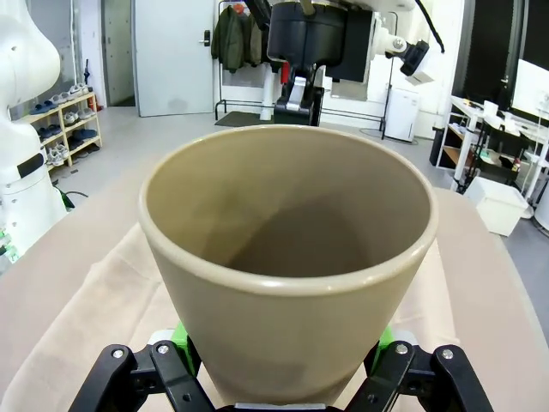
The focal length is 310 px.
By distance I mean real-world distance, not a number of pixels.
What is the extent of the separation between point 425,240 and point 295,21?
22.7 cm

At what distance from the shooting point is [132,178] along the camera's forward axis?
466mm

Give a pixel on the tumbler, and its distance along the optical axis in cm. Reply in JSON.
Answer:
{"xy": [288, 250], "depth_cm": 14.3}

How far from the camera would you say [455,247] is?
34.9 centimetres

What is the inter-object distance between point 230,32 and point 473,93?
9.678 feet

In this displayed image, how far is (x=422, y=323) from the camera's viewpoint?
0.246 m

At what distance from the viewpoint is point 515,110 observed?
1.954 m

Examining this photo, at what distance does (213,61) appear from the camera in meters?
3.419

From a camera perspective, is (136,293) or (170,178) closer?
(170,178)

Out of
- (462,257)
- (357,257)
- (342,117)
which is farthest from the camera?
(342,117)

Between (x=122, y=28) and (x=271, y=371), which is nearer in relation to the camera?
(x=271, y=371)

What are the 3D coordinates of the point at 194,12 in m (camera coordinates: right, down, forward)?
(-0.971, -2.456, 3.064)

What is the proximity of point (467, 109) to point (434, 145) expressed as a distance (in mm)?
668

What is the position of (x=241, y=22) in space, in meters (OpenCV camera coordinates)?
(-0.381, -2.181, 2.990)

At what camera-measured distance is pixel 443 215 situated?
410 millimetres

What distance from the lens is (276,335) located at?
6.5cm

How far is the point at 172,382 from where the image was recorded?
7.9cm

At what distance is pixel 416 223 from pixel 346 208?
38 millimetres
